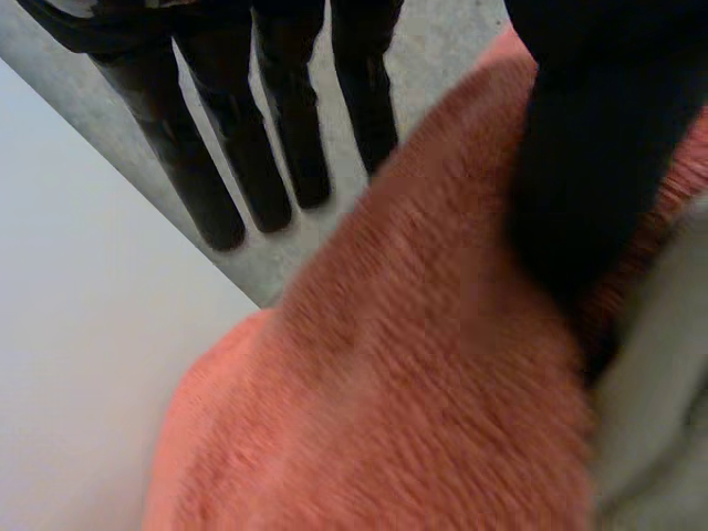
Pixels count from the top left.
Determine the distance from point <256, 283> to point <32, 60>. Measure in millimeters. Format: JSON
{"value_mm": 336}
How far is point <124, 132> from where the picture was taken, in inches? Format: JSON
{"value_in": 18.8}
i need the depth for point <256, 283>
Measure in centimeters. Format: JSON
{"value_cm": 51.4}
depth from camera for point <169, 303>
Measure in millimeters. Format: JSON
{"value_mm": 425}
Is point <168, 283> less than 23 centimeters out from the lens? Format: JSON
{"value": false}
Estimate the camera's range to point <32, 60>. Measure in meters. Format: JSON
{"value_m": 0.461}
